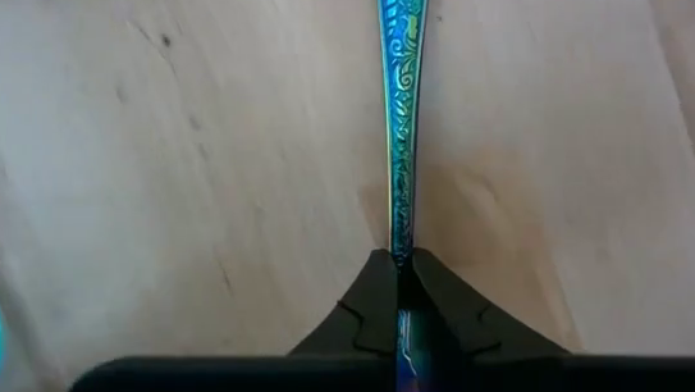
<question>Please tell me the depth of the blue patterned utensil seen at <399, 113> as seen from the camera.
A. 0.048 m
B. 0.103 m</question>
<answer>B. 0.103 m</answer>
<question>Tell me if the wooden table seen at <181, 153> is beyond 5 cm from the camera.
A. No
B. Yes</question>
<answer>B. Yes</answer>
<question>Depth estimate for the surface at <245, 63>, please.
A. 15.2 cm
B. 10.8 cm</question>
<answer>B. 10.8 cm</answer>
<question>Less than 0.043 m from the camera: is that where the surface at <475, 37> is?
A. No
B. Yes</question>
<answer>A. No</answer>
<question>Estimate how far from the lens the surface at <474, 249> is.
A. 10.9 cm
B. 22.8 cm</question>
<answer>A. 10.9 cm</answer>
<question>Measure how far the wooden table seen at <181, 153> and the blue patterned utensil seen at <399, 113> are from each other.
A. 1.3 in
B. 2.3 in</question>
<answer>B. 2.3 in</answer>
